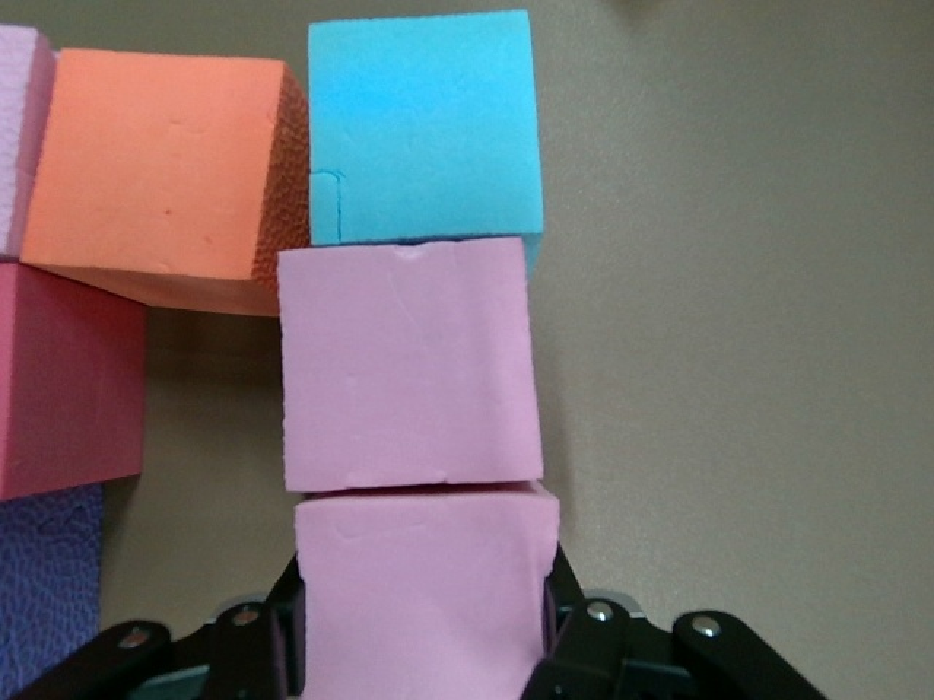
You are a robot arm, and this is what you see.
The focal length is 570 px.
Which image half, left or right, should the arm drop a lid in so it shares a side with the purple block seen at column 50, row 531?
A) right
B) left
B) left
Sorting detections by x ascending, would the orange block seen at column 170, row 196 come before or after an object sitting exactly at the image centre?
A) before
B) after
A) before
From the camera's view, to catch the purple block seen at column 50, row 531 before it topples sideways into the light blue block seen at column 426, row 124, put the support on its right or left side?
A) left
B) right
B) right
Going straight to the light blue block seen at column 426, row 124 from the orange block seen at column 170, row 196, does the wrist move toward the image's left or right side?
A) right
B) left
A) right
